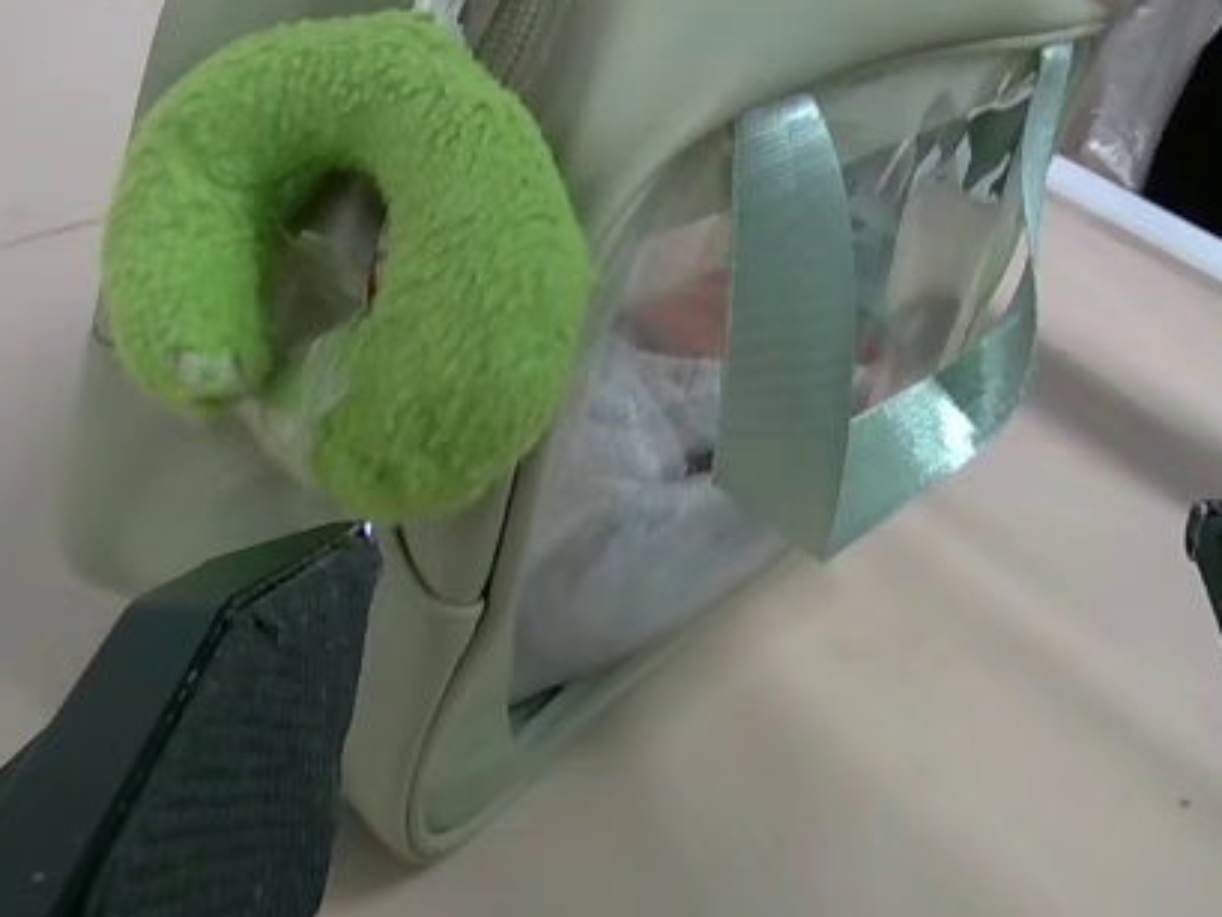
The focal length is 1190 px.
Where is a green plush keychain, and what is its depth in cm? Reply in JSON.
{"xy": [416, 401], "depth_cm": 13.4}
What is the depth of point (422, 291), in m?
0.135
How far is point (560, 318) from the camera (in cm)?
14.0
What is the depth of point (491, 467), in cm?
14.1
